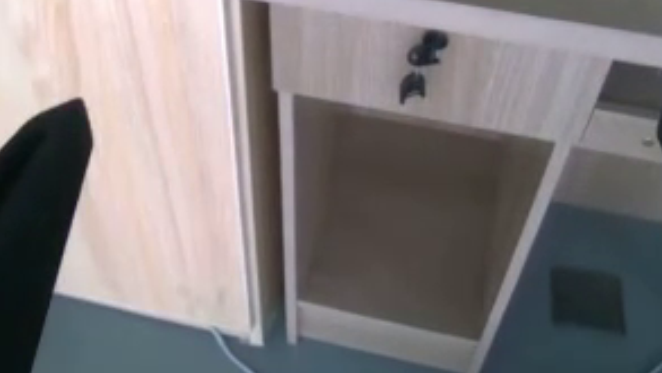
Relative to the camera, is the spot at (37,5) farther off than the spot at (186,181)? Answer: no
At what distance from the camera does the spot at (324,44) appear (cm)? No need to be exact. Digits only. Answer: 63
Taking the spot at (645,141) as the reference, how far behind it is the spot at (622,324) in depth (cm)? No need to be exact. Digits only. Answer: 48
